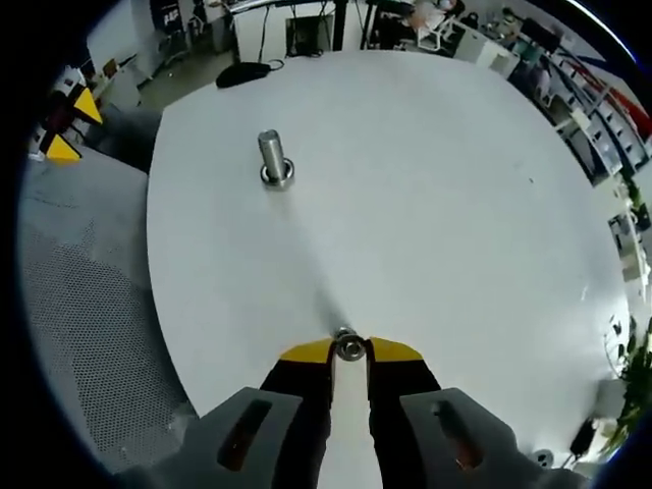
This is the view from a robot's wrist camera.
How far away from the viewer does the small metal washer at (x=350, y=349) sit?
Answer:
11.9 centimeters
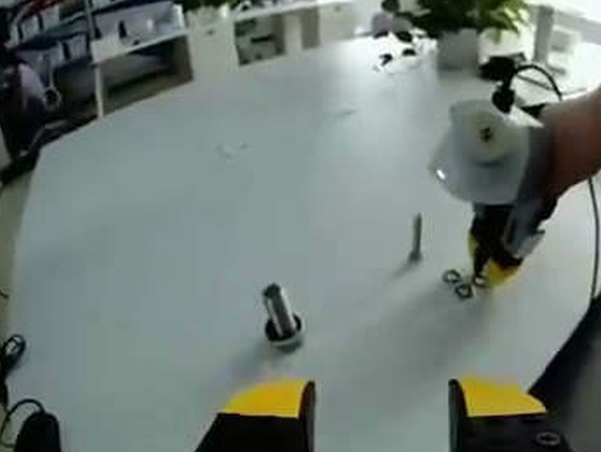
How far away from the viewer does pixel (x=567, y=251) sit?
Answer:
35.0 centimeters
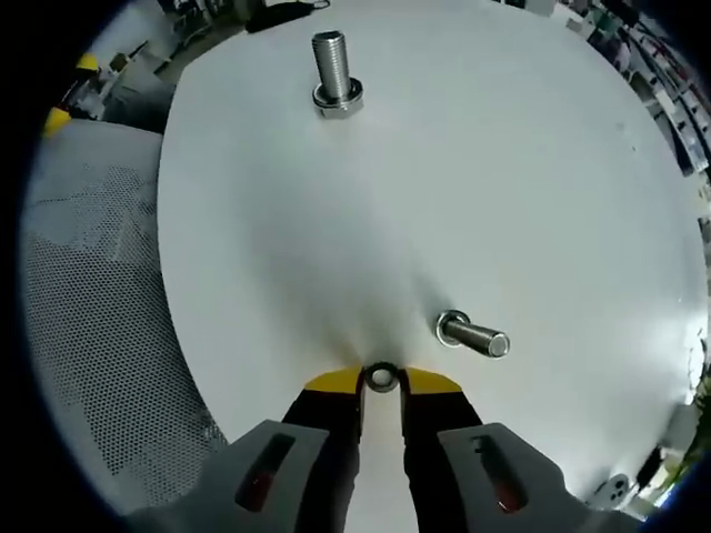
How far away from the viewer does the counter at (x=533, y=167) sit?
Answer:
13.7 centimeters
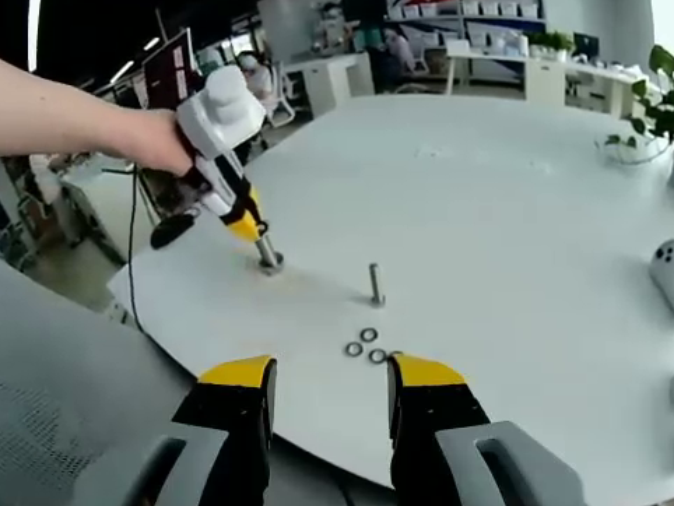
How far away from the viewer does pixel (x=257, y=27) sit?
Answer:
407.6 centimeters
